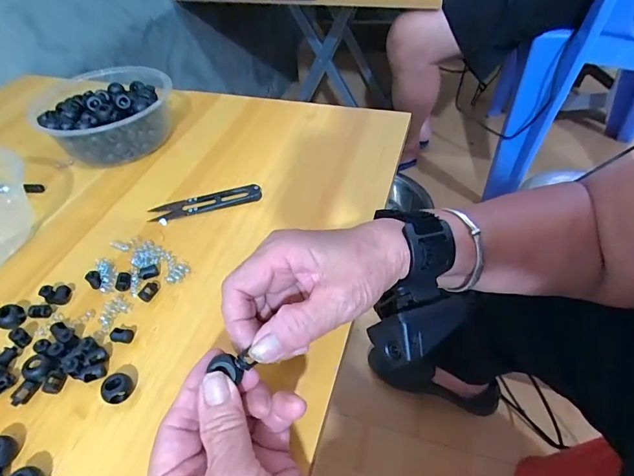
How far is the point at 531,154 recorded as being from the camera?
0.871m

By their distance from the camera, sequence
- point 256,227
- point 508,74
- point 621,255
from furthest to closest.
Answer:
point 508,74
point 256,227
point 621,255

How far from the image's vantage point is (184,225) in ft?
1.145

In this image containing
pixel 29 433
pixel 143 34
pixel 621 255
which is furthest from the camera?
pixel 143 34

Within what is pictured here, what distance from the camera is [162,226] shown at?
0.350m

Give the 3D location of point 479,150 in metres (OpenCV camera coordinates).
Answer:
(0.433, -0.233, 1.069)

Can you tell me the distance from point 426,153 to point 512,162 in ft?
0.880

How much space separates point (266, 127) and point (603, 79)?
103.1 cm

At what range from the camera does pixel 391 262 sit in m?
0.223

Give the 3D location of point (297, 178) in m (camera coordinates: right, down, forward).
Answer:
(-0.019, -0.056, 0.383)

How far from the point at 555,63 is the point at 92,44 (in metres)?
0.816

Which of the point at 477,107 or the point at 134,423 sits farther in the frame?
the point at 477,107

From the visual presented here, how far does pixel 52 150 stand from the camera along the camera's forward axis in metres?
0.430

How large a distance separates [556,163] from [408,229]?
1093 mm

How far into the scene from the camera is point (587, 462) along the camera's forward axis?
43.7cm

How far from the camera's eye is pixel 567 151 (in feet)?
3.639

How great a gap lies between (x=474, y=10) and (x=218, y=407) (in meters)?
0.777

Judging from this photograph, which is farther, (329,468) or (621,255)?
(329,468)

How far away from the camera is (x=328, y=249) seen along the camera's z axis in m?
0.215

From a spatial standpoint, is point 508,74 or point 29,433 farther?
point 508,74

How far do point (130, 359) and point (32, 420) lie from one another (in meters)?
0.061

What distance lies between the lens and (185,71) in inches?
34.57

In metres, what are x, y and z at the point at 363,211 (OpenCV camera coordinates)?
(0.040, -0.023, 0.351)
